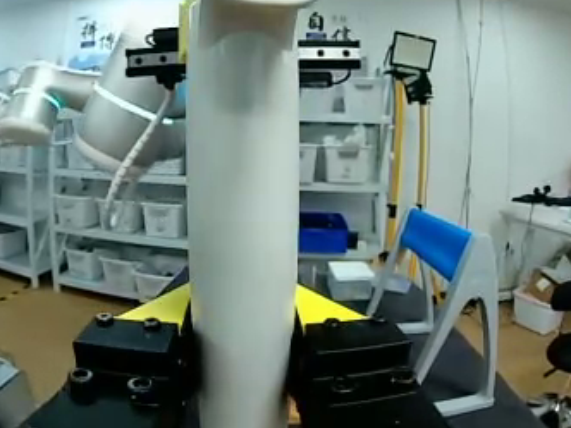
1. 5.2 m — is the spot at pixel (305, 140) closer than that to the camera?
yes
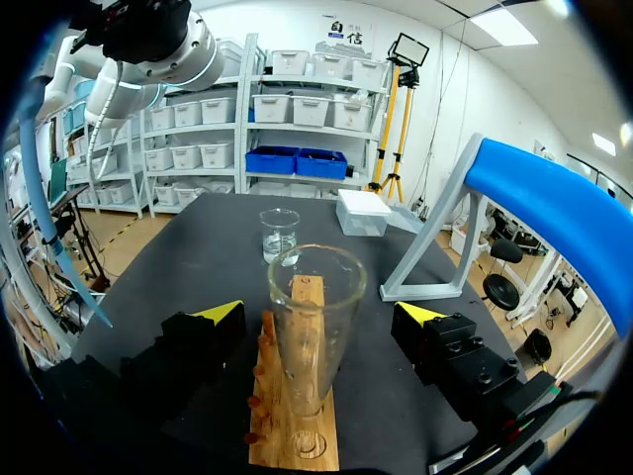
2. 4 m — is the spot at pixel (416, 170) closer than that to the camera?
yes
